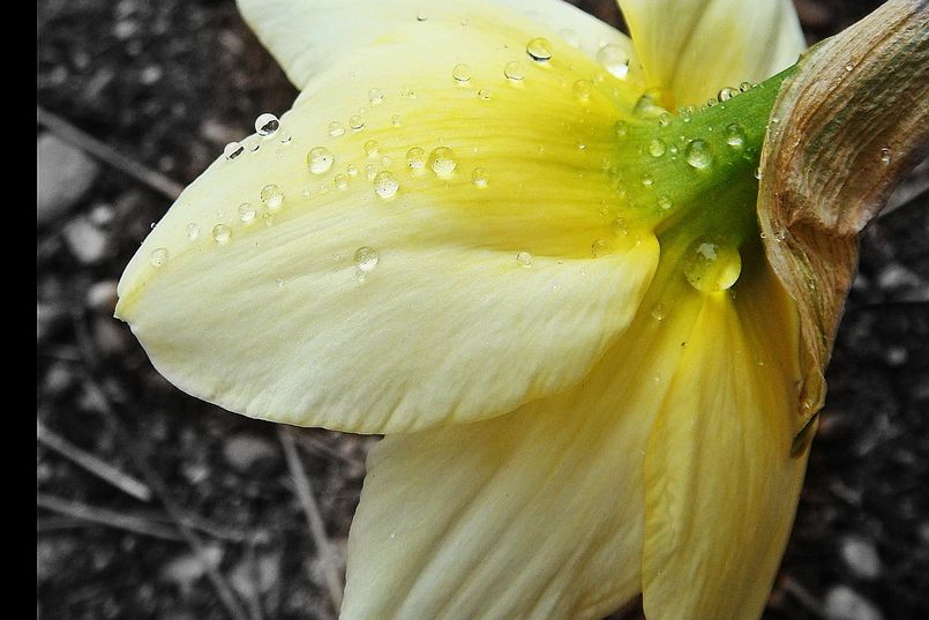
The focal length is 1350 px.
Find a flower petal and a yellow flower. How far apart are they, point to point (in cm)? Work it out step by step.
Flower petal: pixel (432, 231), depth ~ 9.9 cm
Yellow flower: pixel (510, 299), depth ~ 9.8 cm
Gap in the image plane ~ 0.8 cm
Depth gap = 9.9 - 9.8 = 0.1 cm
Distance = sqrt(gap in the image plane**2 + depth gap**2) = sqrt(0.8**2 + 0.1**2) = 0.8 cm
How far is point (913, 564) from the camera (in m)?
0.159
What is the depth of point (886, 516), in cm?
16.0
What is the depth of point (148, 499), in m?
0.161
